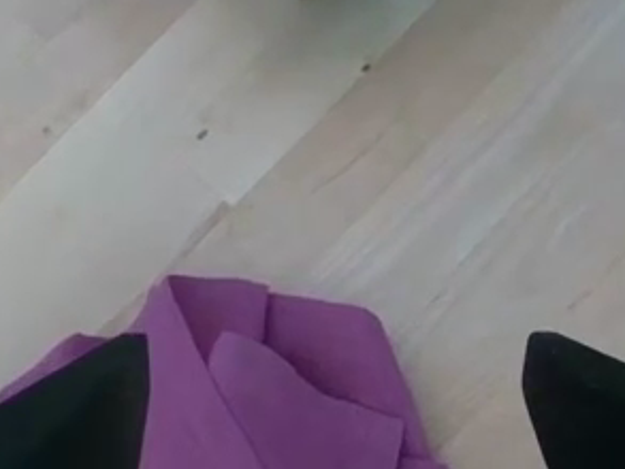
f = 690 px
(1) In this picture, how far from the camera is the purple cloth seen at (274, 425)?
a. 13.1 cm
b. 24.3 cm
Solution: b
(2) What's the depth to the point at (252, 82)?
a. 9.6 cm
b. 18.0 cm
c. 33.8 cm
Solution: c
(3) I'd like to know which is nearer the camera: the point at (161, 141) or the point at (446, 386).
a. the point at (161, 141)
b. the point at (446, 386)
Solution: b
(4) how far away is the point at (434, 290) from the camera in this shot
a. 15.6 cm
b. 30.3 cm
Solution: b
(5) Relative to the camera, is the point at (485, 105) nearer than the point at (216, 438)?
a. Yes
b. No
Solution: b
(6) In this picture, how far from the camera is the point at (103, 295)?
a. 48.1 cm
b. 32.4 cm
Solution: b
